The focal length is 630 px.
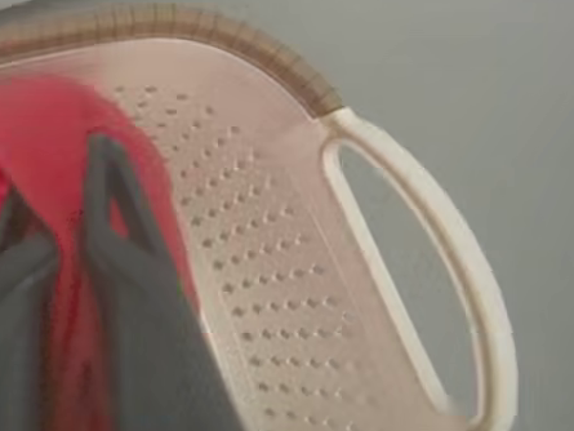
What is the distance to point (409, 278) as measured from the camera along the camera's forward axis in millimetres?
437

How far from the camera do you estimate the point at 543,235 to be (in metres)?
0.47

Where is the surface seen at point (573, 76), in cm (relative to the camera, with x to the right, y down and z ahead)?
(19.2, -9.9, 50.6)

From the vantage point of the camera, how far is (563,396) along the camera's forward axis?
455 millimetres

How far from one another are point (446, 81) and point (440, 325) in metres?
0.16

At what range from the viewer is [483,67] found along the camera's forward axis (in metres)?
0.48

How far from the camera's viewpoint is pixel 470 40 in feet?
1.58

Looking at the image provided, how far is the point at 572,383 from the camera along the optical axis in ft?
1.51

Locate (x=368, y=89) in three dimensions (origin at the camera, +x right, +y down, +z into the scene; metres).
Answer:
(0.051, -0.082, 0.443)

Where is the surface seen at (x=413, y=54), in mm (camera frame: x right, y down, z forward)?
(83, -109, 463)

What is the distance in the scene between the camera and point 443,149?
45.5cm

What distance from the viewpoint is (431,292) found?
1.420ft

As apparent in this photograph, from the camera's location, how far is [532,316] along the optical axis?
457mm
